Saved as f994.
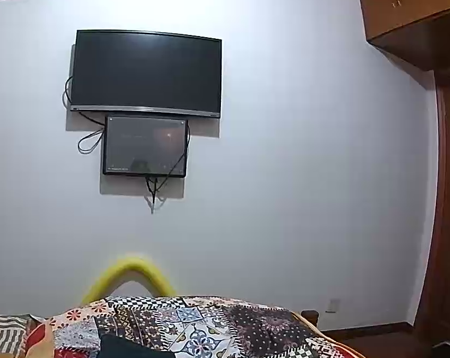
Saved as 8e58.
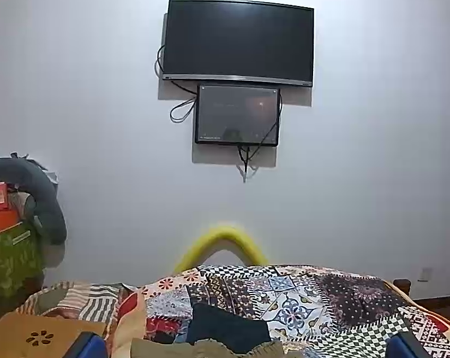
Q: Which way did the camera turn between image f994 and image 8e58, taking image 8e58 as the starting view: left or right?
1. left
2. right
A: 2
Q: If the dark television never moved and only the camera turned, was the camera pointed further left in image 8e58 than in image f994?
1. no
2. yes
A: 2
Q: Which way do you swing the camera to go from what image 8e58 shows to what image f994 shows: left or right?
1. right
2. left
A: 1
